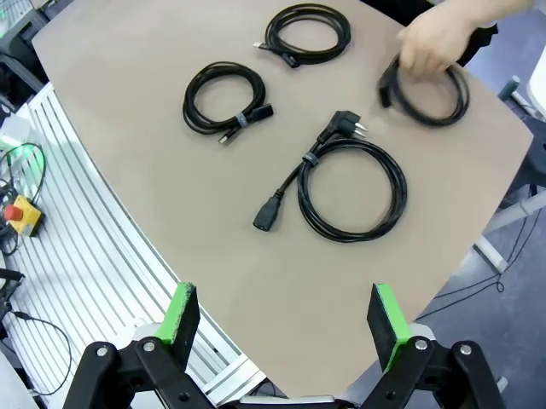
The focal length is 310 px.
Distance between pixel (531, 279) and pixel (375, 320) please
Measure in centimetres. 161.8
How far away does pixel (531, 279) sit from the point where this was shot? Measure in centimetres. 112.0
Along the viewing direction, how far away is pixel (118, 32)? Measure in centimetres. 56.9
